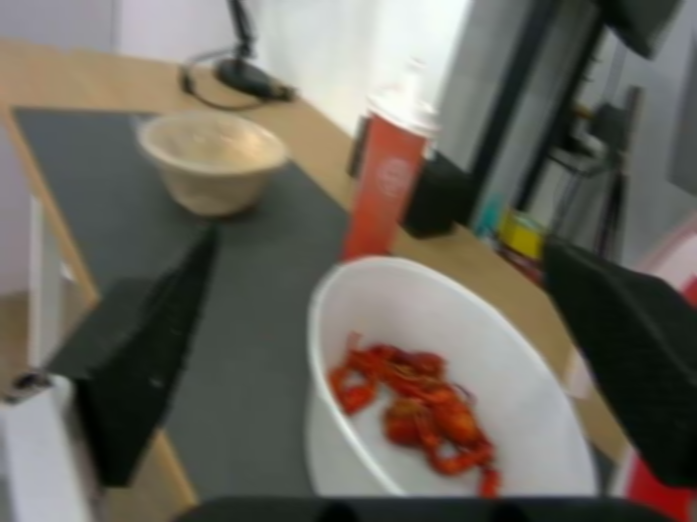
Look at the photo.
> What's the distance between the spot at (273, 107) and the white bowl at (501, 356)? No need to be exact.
approx. 73cm
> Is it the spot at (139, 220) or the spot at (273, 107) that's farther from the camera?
the spot at (273, 107)
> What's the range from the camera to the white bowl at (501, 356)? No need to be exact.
approx. 39cm
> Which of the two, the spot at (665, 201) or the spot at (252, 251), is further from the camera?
the spot at (665, 201)
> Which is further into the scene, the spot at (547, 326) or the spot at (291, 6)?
the spot at (291, 6)
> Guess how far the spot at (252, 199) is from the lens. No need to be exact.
approx. 55cm
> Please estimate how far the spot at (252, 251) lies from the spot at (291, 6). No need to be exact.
approx. 78cm
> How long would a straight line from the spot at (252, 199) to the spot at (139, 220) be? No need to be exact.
approx. 15cm
